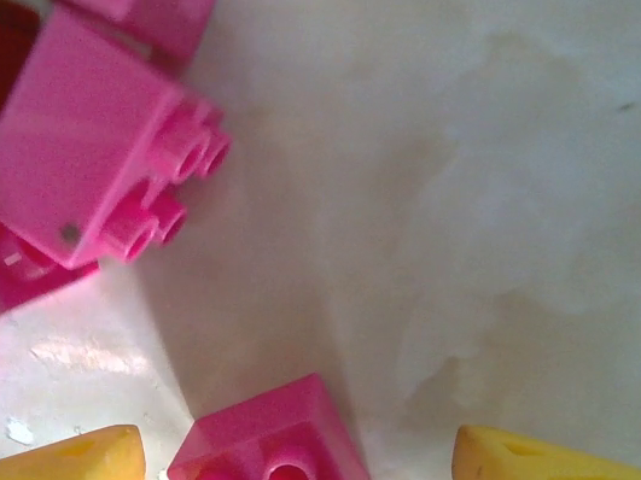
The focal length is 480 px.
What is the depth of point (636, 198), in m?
0.091
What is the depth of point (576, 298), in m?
0.096
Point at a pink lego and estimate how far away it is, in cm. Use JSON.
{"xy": [95, 135], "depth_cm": 6.6}
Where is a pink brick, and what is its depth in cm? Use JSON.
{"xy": [165, 11], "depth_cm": 7.3}
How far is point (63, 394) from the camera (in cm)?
11.1
